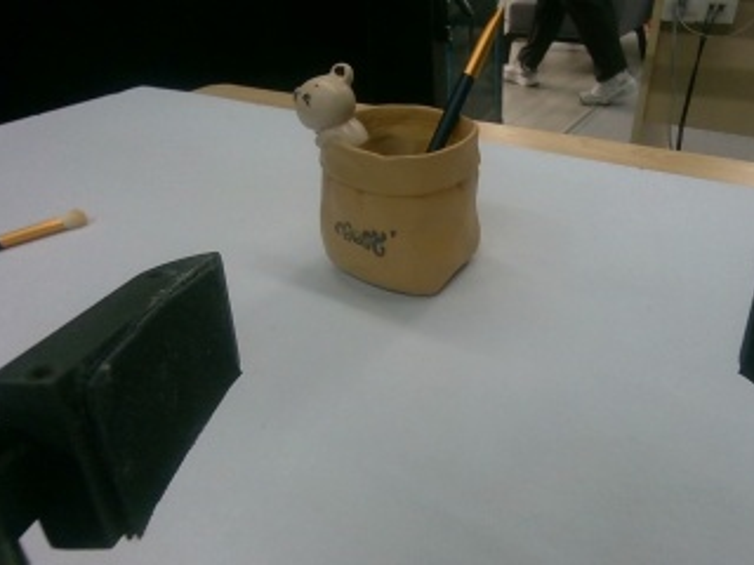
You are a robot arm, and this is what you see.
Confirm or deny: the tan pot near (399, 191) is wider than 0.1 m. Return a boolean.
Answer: false
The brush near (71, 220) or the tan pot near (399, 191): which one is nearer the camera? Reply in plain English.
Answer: Of the tan pot near (399, 191) and the brush near (71, 220), the one nearer the lens is the tan pot.
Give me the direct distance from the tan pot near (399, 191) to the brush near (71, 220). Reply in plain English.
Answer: In the real scene, the tan pot near (399, 191) and the brush near (71, 220) are separated by 25.0 cm, point to point.
